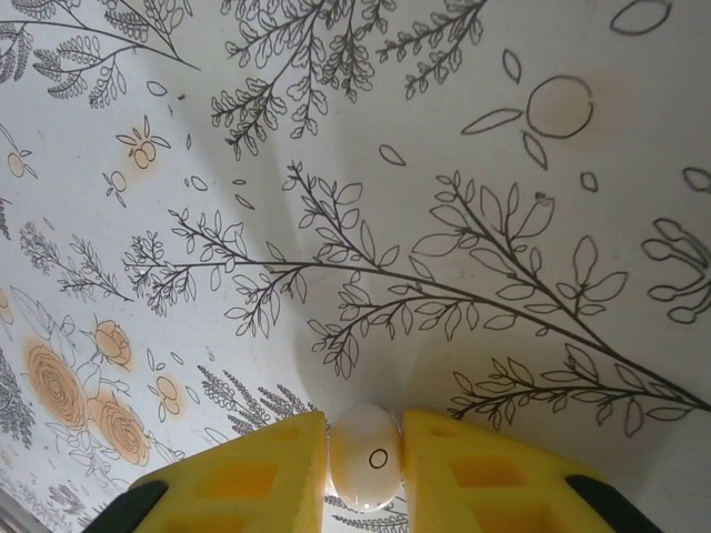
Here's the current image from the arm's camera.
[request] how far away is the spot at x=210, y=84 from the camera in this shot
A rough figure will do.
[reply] About 9 cm
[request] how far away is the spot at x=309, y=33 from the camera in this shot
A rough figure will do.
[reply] About 8 cm
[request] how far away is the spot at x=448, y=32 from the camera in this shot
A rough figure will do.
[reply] About 7 cm
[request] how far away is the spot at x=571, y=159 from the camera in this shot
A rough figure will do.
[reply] About 6 cm
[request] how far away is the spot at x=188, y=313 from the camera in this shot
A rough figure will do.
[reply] About 12 cm
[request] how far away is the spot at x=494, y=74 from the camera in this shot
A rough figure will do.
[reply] About 7 cm
